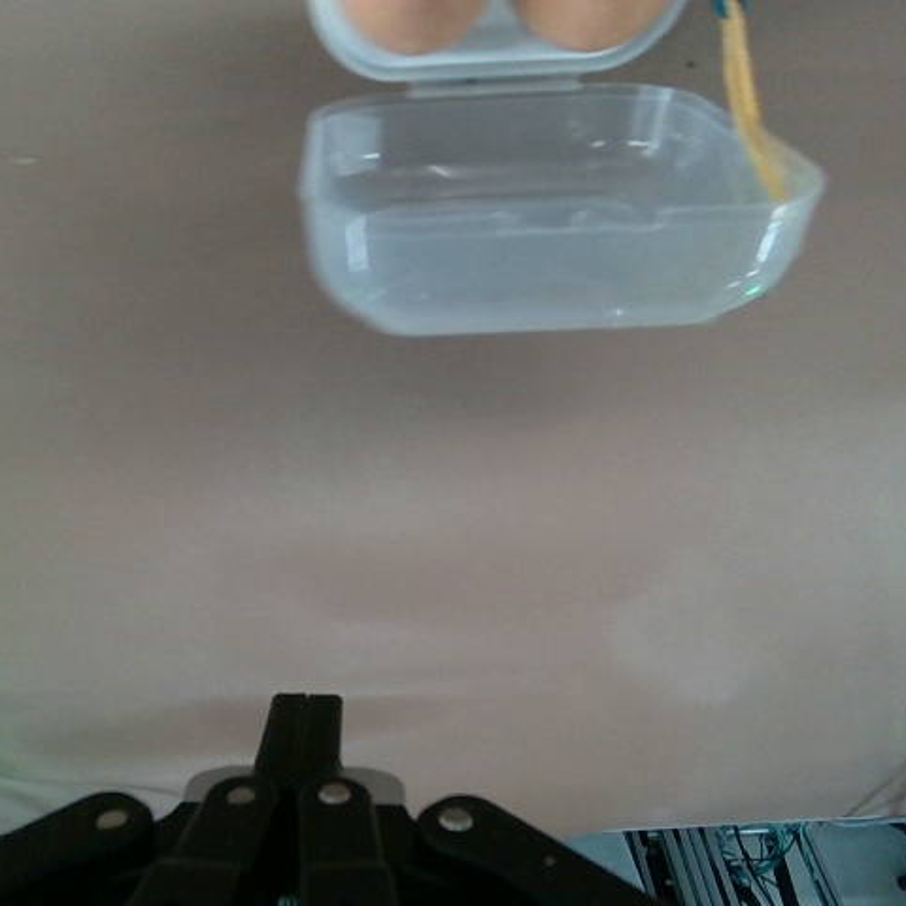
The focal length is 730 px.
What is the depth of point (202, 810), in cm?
11.4
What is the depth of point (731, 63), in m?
0.224
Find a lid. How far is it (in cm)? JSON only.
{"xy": [499, 48], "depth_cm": 20.1}
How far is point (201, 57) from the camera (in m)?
0.229
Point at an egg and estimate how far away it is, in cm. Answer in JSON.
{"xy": [440, 29], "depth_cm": 18.2}
